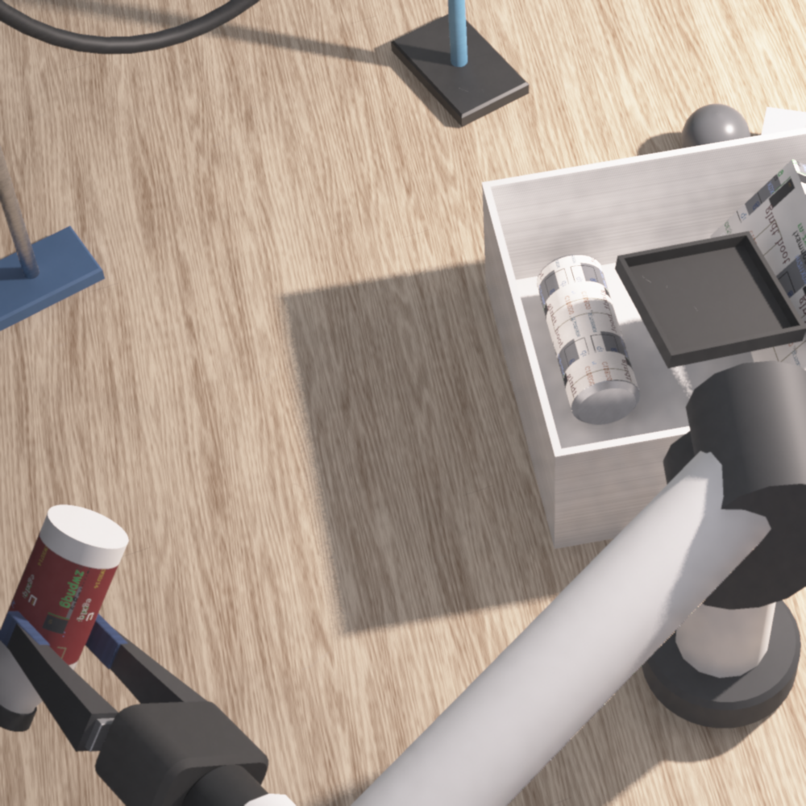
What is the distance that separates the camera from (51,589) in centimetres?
130.8

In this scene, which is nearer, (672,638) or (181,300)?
(672,638)

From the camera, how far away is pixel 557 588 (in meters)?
1.492

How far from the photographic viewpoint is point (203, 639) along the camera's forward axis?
148.3 centimetres

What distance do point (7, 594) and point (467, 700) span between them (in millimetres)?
472

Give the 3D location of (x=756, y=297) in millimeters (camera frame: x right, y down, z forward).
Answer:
(264, -79, 1530)

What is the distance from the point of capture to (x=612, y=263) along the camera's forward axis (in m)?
1.665

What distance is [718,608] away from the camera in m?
1.332

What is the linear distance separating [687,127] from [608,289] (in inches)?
6.28

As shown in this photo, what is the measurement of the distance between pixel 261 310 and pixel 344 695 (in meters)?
0.359

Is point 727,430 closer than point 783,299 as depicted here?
Yes

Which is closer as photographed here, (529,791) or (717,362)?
(529,791)

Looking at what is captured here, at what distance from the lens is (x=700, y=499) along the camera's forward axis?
3.967ft

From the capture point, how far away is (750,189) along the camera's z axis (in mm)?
1621

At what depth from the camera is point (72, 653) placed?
1.333 meters

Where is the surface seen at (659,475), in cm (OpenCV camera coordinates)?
(18.2, 5.2, 145.8)

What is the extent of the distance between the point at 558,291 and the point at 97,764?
1.827 feet
